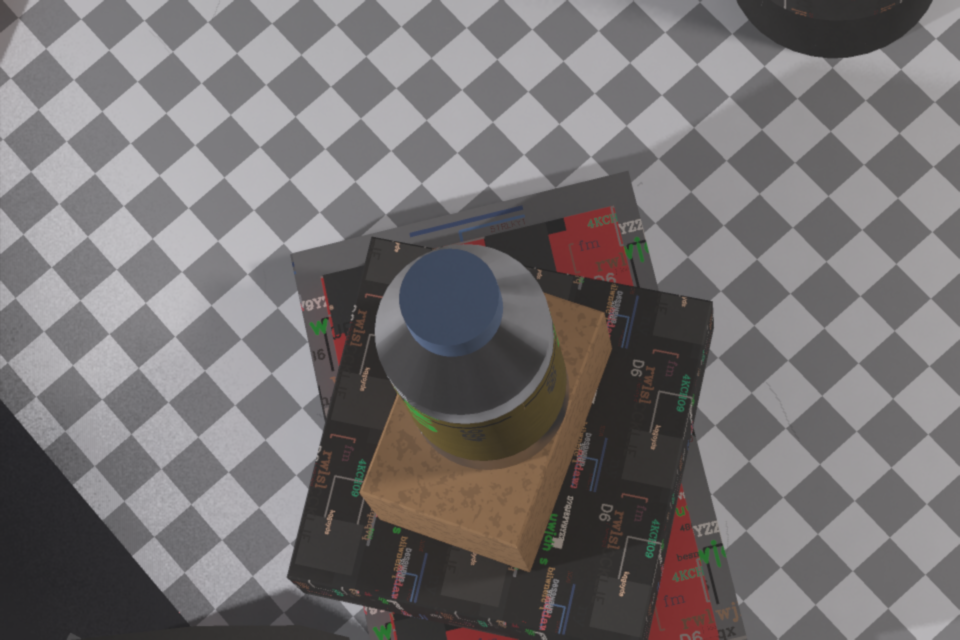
- Camera-to-bottle at pixel (474, 355) range?
- 72.8 cm
- Is the spot at (453, 323) or the spot at (899, 14) the nearer one?
- The spot at (453, 323)
- The spot at (568, 609) — depth?
- 85.7 cm
